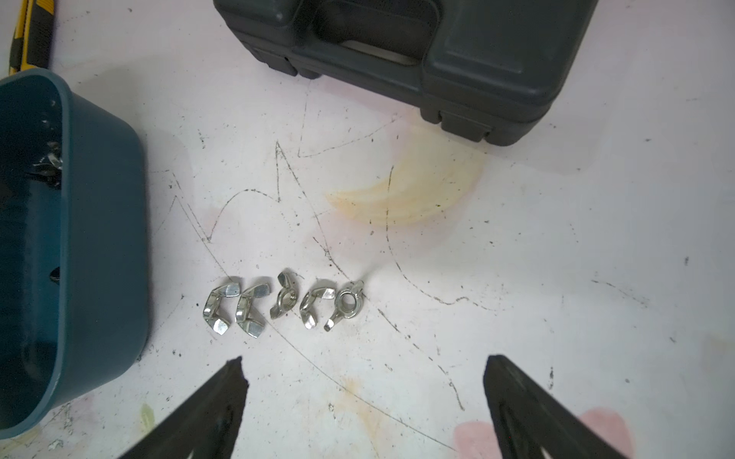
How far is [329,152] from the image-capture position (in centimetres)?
21.2

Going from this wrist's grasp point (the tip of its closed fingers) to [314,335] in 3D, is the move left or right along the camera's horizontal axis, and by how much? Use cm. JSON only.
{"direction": "left", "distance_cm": 3.8}

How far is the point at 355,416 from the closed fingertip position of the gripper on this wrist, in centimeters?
11.6

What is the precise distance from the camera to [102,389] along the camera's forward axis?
0.226 meters

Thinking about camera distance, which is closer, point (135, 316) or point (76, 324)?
point (76, 324)

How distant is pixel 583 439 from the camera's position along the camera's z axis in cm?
5.9

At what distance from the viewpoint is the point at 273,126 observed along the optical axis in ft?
0.741

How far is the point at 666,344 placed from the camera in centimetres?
15.3

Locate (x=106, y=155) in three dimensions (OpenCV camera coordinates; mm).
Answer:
(-207, -52, 206)

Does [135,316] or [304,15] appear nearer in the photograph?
[304,15]

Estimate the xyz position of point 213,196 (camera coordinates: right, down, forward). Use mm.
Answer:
(-134, -23, 229)

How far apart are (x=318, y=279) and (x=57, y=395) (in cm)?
17.1

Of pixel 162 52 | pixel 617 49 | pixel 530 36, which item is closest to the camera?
pixel 530 36

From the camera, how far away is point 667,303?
15.5 cm

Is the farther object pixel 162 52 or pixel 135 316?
pixel 162 52

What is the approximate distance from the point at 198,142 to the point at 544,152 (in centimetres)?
28.8

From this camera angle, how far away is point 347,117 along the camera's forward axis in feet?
0.699

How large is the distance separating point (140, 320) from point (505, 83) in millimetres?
303

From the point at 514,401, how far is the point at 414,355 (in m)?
0.108

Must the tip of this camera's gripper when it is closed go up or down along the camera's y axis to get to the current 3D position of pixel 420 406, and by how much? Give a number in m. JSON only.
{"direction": "down", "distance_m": 0.064}

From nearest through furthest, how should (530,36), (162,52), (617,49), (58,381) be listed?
(530,36) < (58,381) < (617,49) < (162,52)

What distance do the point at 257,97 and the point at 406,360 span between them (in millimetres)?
239

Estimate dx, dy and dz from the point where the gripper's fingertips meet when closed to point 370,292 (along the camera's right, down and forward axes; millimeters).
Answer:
(5, -4, 96)

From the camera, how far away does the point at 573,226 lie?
170 millimetres

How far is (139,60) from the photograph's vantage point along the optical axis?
268mm

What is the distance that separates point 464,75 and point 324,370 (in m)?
0.200

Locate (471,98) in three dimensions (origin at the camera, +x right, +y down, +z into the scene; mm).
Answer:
(60, -65, 143)
